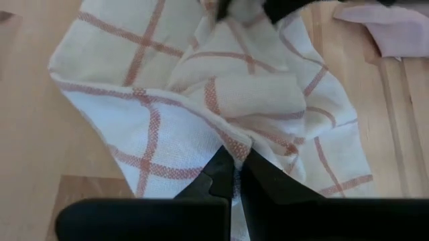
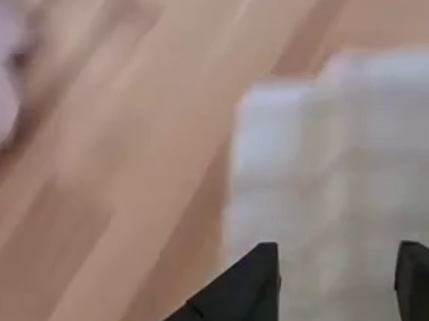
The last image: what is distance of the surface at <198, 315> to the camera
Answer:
I'd estimate 70 millimeters.
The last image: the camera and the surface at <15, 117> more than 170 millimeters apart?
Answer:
Yes
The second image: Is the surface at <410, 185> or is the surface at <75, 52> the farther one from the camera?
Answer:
That would be the surface at <75, 52>.
